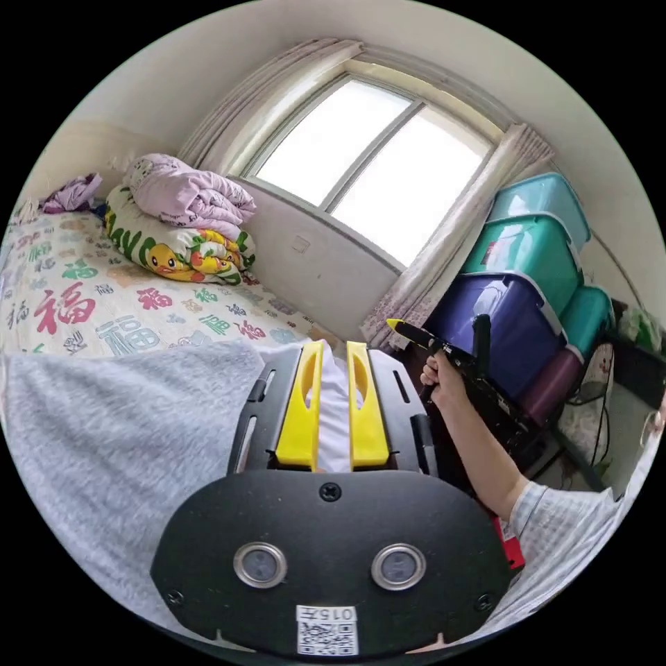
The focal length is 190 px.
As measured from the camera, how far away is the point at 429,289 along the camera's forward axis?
0.909 metres

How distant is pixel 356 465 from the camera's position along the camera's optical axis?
6.0cm

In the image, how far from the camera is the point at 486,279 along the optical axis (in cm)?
66.1

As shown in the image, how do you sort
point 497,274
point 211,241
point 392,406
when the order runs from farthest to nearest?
point 211,241, point 497,274, point 392,406

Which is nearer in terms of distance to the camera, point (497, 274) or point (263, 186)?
point (497, 274)

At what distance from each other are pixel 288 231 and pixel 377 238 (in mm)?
592

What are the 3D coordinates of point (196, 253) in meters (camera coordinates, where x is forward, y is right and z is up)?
(0.658, -0.588, 0.367)

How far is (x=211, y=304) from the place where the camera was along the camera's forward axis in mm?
703

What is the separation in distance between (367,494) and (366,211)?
1.488 m

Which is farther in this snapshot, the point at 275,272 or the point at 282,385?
the point at 275,272

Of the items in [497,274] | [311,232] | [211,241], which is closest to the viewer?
[497,274]

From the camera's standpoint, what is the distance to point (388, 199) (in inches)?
44.22

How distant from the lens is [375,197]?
1.139 m

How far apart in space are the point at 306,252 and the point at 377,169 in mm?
858

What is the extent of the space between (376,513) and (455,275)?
106.0 centimetres

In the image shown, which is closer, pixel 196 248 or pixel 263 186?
pixel 196 248

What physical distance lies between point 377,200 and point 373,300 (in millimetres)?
746

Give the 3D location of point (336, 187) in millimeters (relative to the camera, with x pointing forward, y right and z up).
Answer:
(1155, 9, 1098)

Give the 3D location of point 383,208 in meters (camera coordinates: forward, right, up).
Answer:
(1.147, 0.341, 0.910)

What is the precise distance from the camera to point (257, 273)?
1206 millimetres

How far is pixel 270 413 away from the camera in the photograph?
0.075m

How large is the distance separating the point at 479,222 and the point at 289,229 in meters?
1.125

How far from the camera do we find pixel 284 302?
4.043 ft
